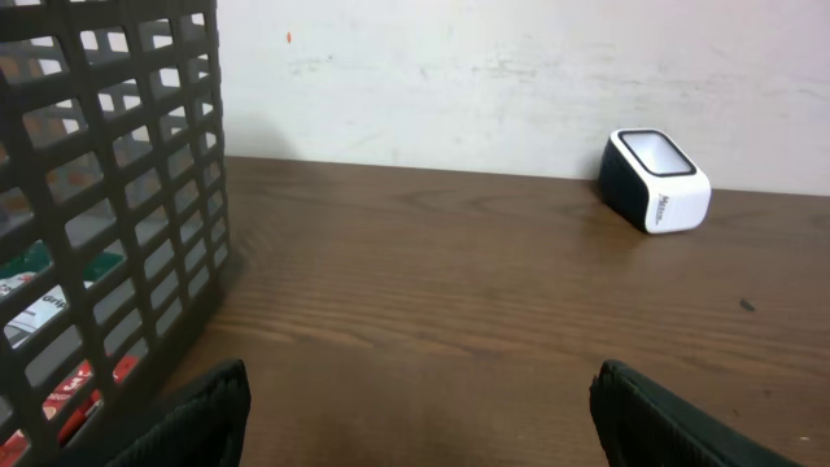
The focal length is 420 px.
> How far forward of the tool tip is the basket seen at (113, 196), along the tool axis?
0.126 metres
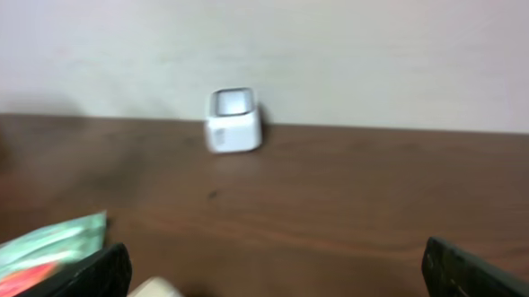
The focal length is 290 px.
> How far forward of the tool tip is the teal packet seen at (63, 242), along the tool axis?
0.178 metres
